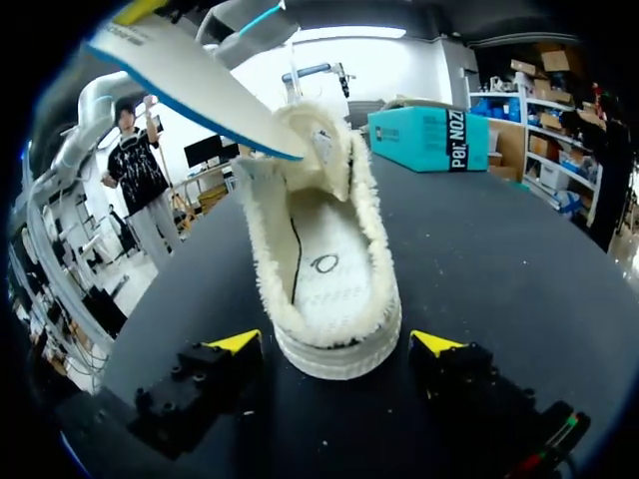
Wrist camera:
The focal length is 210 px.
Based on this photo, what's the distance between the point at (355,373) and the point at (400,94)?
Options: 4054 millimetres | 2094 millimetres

4054 millimetres

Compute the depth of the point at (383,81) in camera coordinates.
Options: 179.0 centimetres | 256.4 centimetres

256.4 centimetres

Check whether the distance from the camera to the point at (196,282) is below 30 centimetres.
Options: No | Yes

Yes

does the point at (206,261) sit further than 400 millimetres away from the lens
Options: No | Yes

No

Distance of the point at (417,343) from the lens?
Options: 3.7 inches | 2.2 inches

3.7 inches

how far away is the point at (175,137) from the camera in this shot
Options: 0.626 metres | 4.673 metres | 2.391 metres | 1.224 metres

2.391 metres

